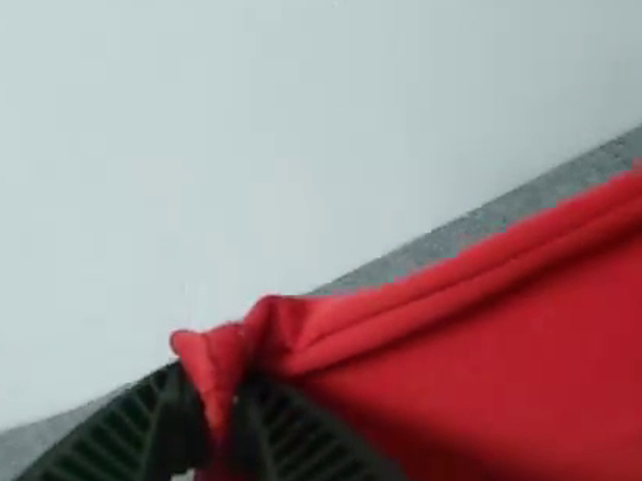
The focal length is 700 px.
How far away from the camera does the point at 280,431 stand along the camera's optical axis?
0.112m

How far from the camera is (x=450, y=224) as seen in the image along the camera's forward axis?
0.540 metres

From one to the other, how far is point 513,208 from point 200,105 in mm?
233

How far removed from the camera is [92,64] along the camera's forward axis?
443mm

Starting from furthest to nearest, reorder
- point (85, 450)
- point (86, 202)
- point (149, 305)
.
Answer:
point (149, 305) > point (86, 202) > point (85, 450)

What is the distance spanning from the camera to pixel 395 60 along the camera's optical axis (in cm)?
47.5

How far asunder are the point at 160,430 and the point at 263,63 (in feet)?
1.252

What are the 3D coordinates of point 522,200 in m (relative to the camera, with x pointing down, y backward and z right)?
(-0.028, -0.522, 0.143)

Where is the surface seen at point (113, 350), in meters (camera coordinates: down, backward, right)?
(0.088, -0.550, -0.166)

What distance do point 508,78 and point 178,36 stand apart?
0.222m

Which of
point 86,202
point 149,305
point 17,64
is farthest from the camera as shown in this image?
point 149,305

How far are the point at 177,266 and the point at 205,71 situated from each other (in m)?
0.149

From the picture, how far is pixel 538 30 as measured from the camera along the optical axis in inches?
18.95

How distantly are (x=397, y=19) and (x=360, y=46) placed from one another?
0.028 metres

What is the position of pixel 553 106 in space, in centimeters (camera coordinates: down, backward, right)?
(-9.2, -51.1, 16.0)

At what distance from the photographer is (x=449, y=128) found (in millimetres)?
505

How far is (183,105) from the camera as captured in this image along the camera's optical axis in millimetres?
464

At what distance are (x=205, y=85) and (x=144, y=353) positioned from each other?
0.226m

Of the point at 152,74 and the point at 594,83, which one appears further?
the point at 594,83

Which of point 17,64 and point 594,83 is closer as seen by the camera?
point 17,64

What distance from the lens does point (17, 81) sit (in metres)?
0.442

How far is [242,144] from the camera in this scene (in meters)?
0.484

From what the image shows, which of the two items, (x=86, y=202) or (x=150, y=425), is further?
(x=86, y=202)
